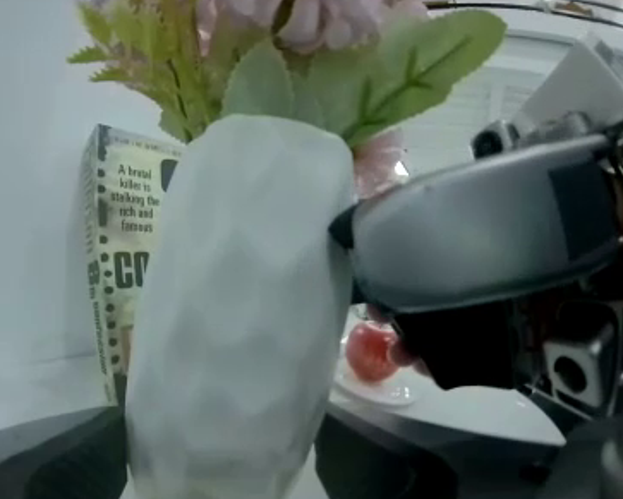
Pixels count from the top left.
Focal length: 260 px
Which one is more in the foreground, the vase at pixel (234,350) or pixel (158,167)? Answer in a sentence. Of the vase at pixel (234,350) and pixel (158,167), the camera is closer to the vase at pixel (234,350).
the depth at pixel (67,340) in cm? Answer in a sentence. The picture puts pixel (67,340) at a depth of 17.9 cm.
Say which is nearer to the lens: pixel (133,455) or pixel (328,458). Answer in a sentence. Looking at pixel (133,455) and pixel (328,458), the camera sits closer to pixel (133,455).
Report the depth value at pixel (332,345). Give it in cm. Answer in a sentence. The camera sees pixel (332,345) at a depth of 6.4 cm.
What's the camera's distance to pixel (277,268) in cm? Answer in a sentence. The distance between the camera and pixel (277,268) comes out to 5.2 cm.
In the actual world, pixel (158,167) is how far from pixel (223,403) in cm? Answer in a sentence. In the real scene, pixel (158,167) and pixel (223,403) are separated by 24.0 cm, point to point.
